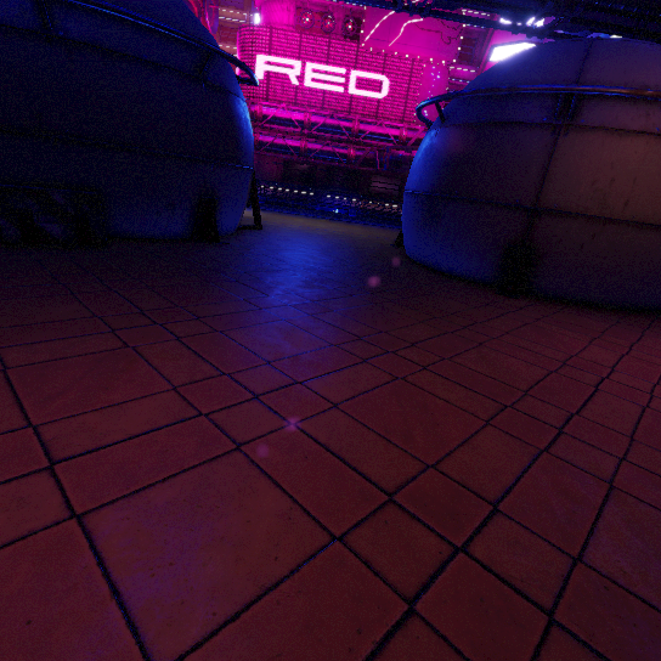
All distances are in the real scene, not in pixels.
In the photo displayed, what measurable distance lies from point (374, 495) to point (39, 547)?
1600 millimetres

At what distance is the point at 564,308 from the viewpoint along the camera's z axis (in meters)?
7.56

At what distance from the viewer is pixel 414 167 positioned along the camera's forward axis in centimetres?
1018

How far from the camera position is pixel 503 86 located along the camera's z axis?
7557mm

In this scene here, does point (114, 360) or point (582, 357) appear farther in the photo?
point (582, 357)

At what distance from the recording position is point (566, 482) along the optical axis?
2.52 metres

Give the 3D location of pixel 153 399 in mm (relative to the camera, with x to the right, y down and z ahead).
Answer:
(-1280, 504, 2839)

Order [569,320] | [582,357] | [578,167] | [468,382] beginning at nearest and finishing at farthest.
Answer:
[468,382]
[582,357]
[569,320]
[578,167]

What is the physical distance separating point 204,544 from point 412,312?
462cm

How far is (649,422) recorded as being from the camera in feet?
11.4

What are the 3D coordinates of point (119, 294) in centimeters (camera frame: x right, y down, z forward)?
(-260, -43, 488)

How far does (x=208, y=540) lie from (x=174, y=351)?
214 centimetres

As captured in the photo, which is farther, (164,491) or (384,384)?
(384,384)

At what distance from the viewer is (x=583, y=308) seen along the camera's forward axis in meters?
7.80

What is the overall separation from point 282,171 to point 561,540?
4758 cm

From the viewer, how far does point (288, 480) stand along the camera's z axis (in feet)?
7.32

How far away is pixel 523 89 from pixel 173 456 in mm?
8534

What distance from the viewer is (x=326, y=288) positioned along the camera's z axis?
6.51 metres

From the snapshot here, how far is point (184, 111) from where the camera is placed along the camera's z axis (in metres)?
7.89

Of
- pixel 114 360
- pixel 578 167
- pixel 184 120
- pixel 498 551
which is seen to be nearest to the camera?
pixel 498 551

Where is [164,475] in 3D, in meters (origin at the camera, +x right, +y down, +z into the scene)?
(-0.92, 0.81, 2.15)

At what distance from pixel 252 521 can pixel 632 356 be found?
565 cm

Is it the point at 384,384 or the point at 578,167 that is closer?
the point at 384,384
